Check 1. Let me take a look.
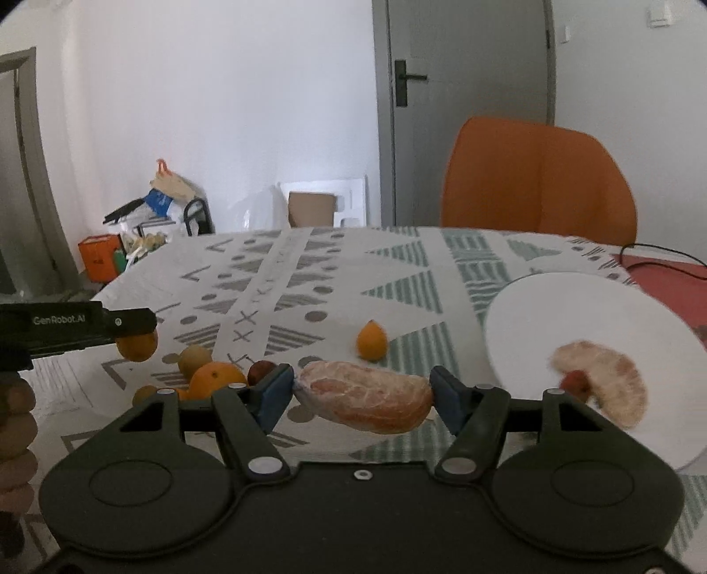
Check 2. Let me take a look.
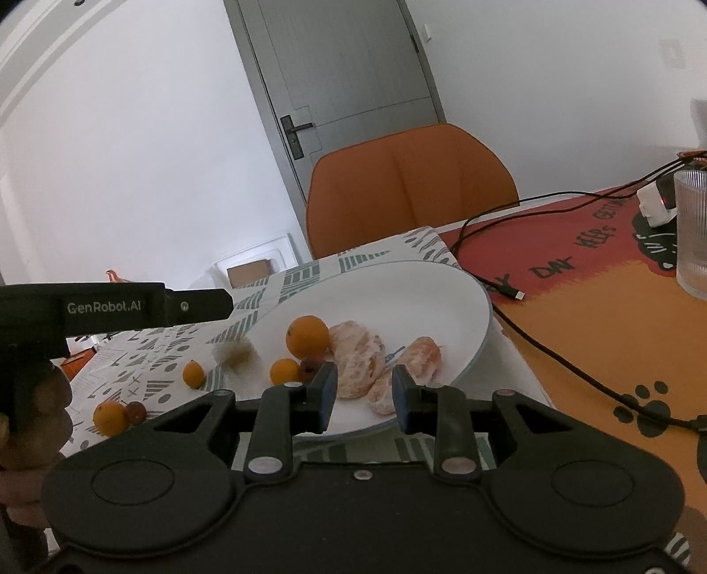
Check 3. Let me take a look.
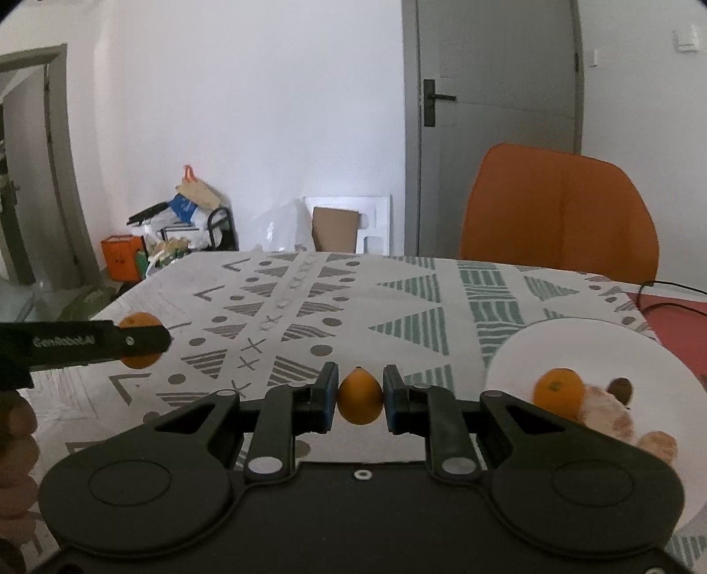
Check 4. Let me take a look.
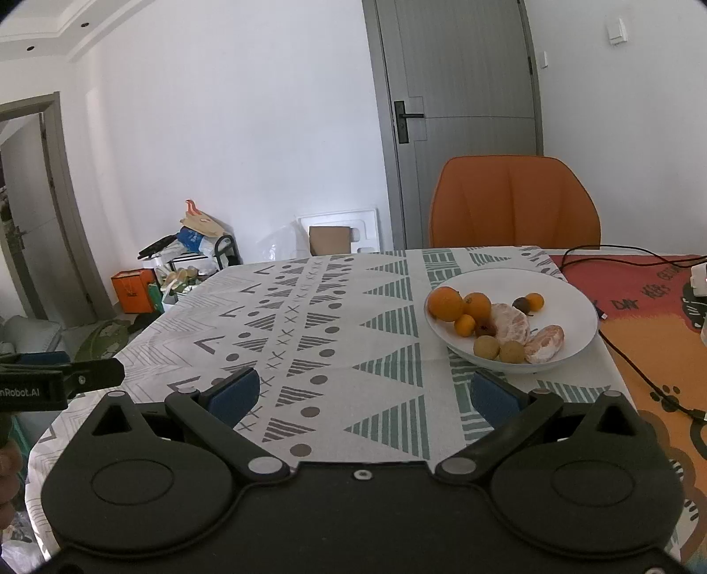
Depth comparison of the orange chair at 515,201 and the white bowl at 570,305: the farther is the orange chair.
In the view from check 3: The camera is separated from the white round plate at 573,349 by 23.5 centimeters.
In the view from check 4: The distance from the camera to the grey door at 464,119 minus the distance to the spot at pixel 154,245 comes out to -41.9 centimeters.
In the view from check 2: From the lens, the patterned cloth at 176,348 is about 38.4 centimeters away.
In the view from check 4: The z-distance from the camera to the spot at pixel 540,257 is 51.6 centimeters.
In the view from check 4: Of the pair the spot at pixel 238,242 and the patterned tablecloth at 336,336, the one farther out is the spot at pixel 238,242.
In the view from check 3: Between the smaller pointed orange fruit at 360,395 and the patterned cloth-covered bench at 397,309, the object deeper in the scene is the patterned cloth-covered bench.
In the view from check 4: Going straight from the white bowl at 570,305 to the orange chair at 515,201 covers 55.3 centimeters.
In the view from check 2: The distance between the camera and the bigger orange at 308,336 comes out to 26.1 centimeters.
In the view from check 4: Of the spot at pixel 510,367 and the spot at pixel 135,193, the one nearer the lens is the spot at pixel 510,367.
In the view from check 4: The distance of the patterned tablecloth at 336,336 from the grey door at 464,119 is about 156.6 centimeters.
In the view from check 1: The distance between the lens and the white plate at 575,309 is 24.6 centimeters.
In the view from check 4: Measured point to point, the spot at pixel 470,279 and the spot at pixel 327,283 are 23.9 centimeters apart.
